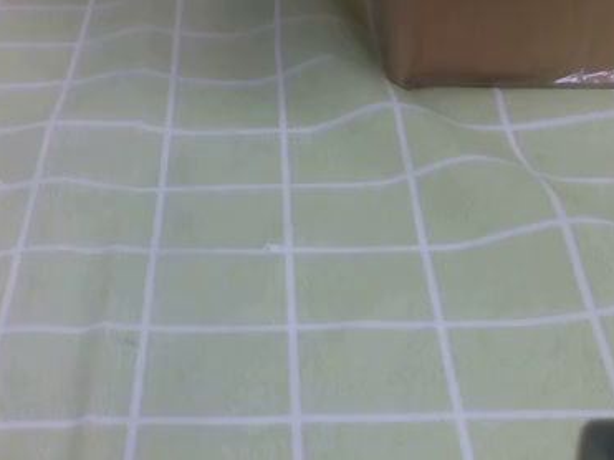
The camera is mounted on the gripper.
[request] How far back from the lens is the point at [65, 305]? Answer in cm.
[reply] about 33.1 centimeters
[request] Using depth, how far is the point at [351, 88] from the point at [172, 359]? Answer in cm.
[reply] about 17.2 centimeters
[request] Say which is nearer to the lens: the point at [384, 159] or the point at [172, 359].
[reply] the point at [172, 359]
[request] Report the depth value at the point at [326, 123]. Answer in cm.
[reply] about 41.7 centimeters
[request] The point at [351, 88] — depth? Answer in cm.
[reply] about 43.6 centimeters
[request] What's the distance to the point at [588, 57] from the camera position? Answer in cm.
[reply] about 42.3 centimeters
